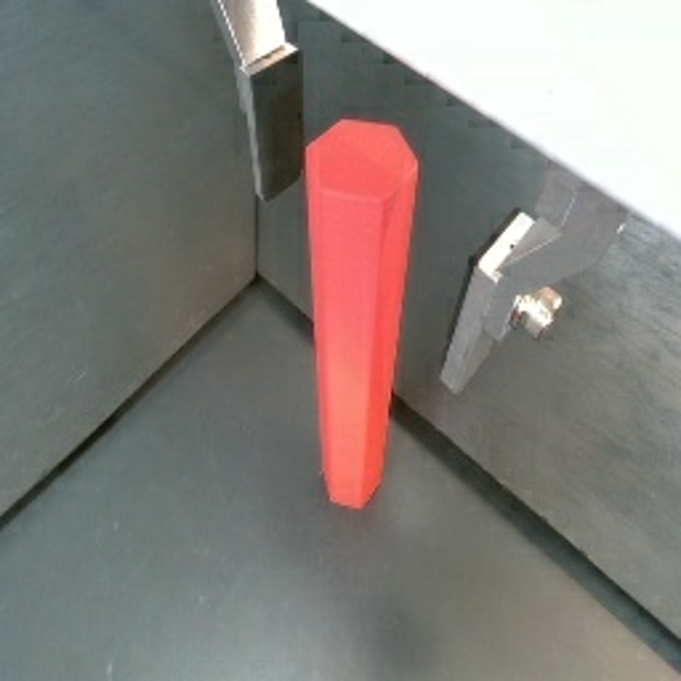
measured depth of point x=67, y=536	21.9 cm
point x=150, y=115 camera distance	26.2 cm
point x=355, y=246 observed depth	12.0 cm
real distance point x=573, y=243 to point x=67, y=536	25.1 cm
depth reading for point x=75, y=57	23.9 cm
